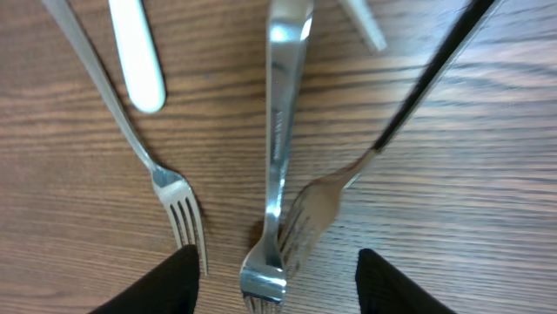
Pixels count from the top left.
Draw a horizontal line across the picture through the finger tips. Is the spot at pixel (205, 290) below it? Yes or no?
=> Yes.
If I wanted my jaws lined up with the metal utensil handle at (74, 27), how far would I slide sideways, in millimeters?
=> Estimate: 114 millimeters to the left.
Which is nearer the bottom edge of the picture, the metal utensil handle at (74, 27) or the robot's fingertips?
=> The robot's fingertips are nearer the bottom of the picture than the metal utensil handle at (74, 27).
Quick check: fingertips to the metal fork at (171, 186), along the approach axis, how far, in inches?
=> 2.9 inches or so.
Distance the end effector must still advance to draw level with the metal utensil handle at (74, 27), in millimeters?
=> About 101 millimeters, forward only.
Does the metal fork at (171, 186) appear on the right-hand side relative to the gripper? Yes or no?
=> No.
